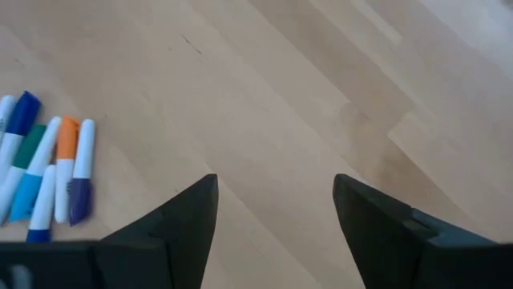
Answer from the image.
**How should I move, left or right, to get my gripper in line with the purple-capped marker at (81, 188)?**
left

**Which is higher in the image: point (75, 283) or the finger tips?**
the finger tips

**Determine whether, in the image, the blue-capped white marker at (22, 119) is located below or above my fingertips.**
above

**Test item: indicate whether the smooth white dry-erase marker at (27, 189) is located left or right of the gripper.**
left

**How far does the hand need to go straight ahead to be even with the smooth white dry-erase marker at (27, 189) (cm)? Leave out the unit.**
8.3

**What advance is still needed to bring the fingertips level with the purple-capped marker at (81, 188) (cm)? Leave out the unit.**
8.7

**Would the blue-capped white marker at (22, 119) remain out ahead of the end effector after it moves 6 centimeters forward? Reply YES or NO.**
YES

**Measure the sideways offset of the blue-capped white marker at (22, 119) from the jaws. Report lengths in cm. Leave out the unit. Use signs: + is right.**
-20.8

